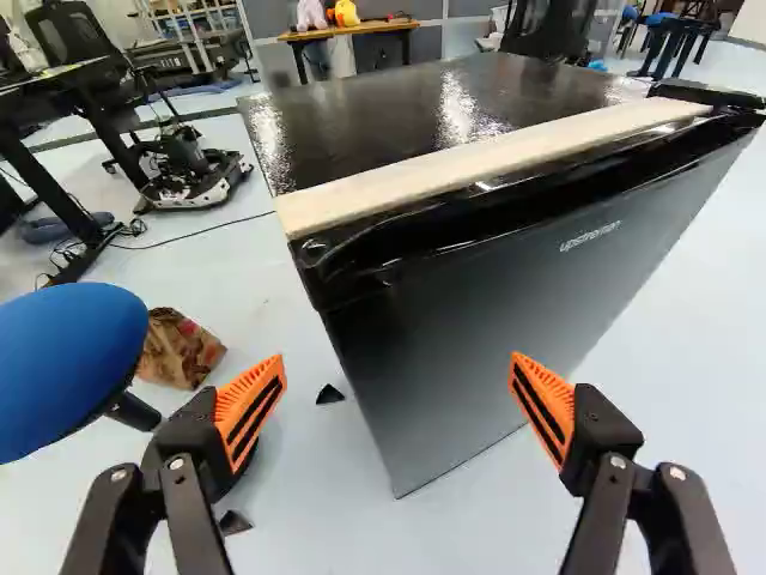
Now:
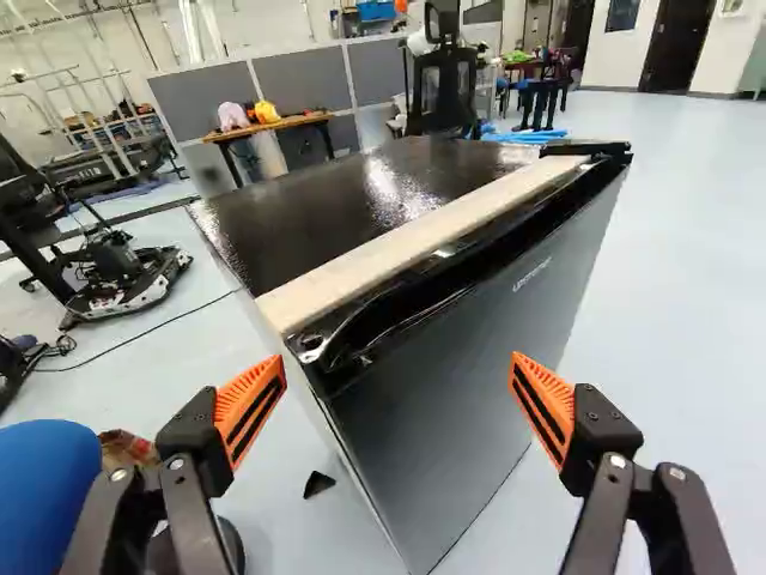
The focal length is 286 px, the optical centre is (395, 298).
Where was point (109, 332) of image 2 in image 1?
[175, 223]
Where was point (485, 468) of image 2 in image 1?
[482, 424]
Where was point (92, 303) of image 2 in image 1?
[162, 193]
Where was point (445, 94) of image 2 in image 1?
[555, 14]
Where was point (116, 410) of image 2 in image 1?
[173, 291]
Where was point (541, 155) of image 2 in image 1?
[650, 94]
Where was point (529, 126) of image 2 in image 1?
[649, 73]
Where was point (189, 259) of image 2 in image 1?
[250, 167]
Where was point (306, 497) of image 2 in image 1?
[318, 404]
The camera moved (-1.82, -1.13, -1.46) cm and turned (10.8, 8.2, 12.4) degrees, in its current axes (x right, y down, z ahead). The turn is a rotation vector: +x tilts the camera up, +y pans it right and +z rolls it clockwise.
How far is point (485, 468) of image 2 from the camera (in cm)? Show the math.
Match in image 1: (482, 424)
Lens distortion: small
Without the rotation = (482, 424) rotated by (-10.8, -8.2, -12.4) degrees = (478, 468)
Parallax in x = 478 - 485 = -7 px, too small to triangulate
Estimated depth ≈ 53.9 cm
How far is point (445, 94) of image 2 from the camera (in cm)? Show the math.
Match in image 1: (555, 14)
Lens distortion: too large to triangulate
Estimated depth ≈ 161.3 cm
